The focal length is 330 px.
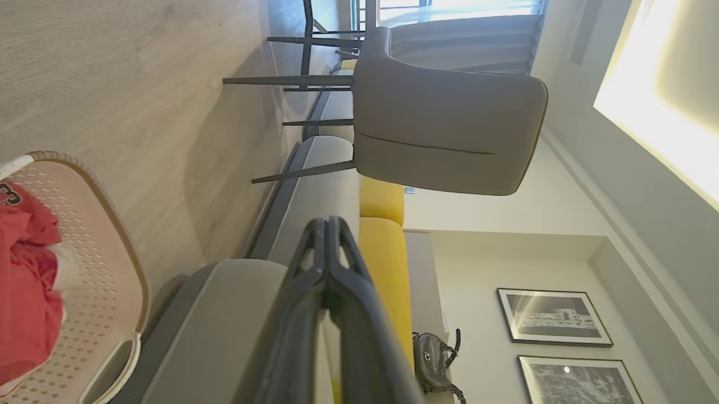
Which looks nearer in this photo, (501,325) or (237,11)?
(237,11)

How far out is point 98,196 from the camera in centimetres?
37.8

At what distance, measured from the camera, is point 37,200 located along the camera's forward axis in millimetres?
363

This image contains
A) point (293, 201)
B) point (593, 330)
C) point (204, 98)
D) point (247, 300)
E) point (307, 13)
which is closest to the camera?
point (247, 300)

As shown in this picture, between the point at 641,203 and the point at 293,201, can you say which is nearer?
the point at 293,201

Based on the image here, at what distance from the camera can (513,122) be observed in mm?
893

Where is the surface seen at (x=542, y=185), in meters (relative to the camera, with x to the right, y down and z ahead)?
(1.692, -0.164, 3.116)

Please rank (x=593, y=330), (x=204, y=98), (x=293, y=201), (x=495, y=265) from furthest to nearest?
(x=495, y=265), (x=593, y=330), (x=293, y=201), (x=204, y=98)

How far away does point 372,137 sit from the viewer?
1051 mm

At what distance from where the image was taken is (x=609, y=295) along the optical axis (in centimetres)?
256.9

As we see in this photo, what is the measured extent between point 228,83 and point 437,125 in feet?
2.13

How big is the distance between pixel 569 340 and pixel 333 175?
2.10 m

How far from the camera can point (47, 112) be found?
17.00 inches

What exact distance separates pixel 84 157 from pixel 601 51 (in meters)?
3.68

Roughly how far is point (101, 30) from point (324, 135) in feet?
4.64

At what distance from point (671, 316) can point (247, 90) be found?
9.081 feet

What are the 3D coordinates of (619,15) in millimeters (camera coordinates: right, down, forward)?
(2082, -1493, 2574)

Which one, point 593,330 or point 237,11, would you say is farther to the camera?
point 593,330

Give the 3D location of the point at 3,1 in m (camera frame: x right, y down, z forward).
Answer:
(-0.470, -0.264, 0.356)

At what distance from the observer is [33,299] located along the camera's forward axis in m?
0.37

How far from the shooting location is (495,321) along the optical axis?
98.24 inches

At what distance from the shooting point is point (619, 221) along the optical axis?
268.4 cm

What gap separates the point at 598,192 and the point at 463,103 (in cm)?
269.7
